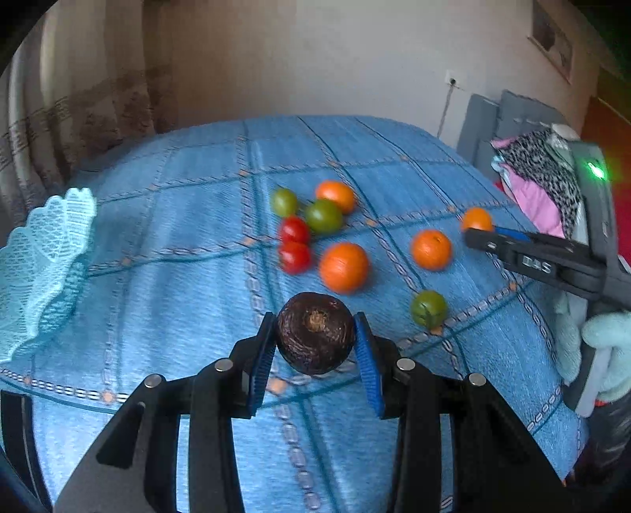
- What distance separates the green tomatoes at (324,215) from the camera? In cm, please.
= 21.5
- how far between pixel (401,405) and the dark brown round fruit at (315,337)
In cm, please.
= 4.7
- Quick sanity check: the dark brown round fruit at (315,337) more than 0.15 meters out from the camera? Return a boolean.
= False
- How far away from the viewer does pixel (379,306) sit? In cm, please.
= 18.1
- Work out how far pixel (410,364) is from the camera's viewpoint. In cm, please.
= 7.5
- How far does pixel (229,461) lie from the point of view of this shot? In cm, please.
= 4.0
